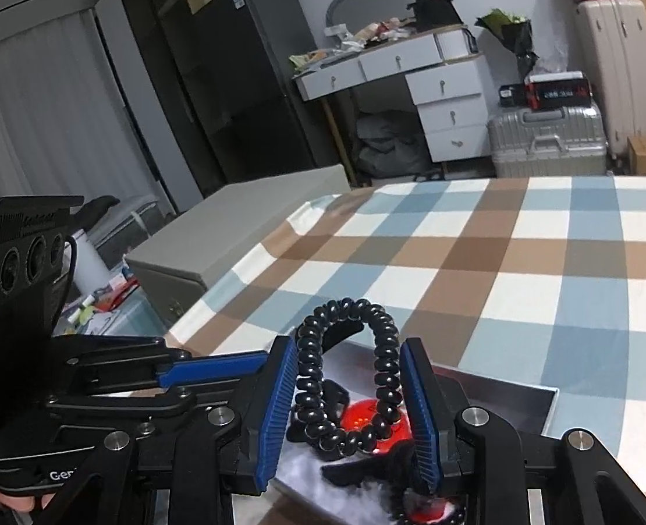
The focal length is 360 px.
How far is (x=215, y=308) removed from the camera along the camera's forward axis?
1.497 feet

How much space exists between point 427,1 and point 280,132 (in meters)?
1.120

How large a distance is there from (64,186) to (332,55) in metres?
2.513

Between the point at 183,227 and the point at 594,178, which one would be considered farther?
the point at 183,227

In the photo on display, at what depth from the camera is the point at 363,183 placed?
2024 mm

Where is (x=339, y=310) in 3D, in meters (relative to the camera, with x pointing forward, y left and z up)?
(0.140, -0.006, -0.019)

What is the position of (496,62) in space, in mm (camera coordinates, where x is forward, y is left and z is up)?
(1494, -881, 1040)

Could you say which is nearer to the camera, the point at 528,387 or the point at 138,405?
the point at 138,405

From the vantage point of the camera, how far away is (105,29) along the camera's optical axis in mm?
2285

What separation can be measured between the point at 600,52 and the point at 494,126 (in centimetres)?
57.3

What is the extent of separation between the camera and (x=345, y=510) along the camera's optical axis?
0.582ft

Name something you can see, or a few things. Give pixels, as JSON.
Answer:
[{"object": "box", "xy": [544, 409]}, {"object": "black spiral hair tie", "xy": [346, 374]}]

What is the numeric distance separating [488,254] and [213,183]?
269.5cm

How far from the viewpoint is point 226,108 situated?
6.971 ft

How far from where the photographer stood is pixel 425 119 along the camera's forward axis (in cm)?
154.9

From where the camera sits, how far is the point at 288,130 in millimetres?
1964

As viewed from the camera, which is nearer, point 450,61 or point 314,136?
point 450,61

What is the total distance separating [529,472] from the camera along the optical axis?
2.34 inches
